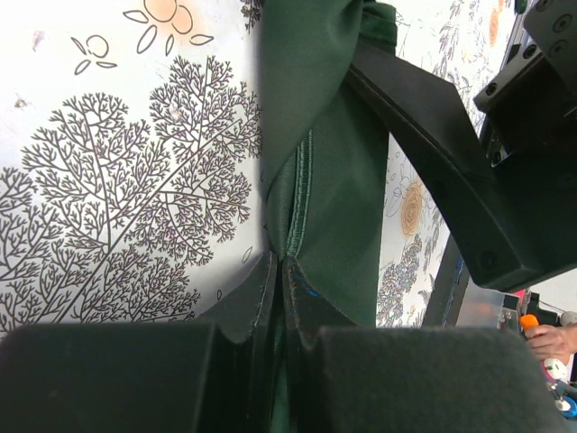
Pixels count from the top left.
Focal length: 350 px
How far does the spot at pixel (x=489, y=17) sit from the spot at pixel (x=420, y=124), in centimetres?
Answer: 32.5 centimetres
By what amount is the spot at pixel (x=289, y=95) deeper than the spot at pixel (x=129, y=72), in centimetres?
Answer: 3.5 centimetres
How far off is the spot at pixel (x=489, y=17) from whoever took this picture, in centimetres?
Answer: 35.9 centimetres
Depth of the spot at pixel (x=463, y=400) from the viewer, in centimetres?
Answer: 3.0 centimetres
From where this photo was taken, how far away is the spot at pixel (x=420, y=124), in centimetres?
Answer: 13.5 centimetres
